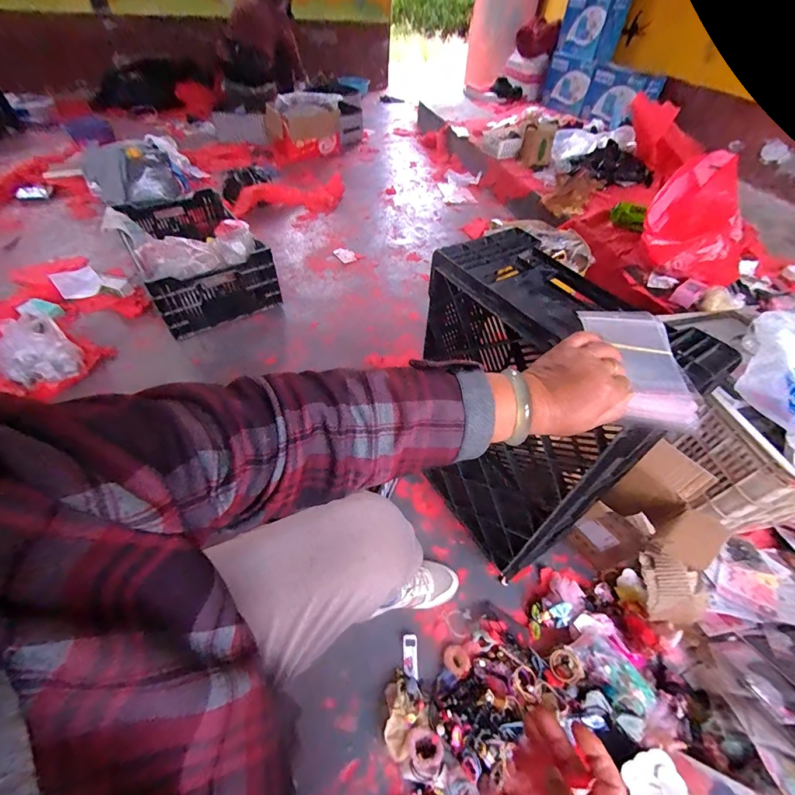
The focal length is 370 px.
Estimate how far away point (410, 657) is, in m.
0.718
